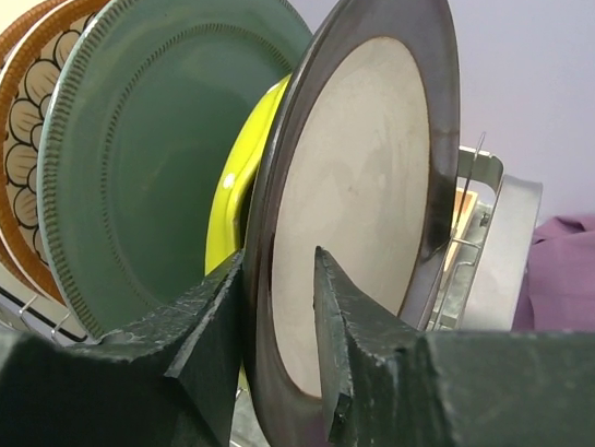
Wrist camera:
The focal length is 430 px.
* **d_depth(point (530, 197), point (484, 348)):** 18 centimetres
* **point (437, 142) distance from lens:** 25 centimetres
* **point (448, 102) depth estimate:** 23 centimetres
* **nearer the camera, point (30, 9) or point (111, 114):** point (111, 114)
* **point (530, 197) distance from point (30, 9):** 27 centimetres
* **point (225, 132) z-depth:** 24 centimetres
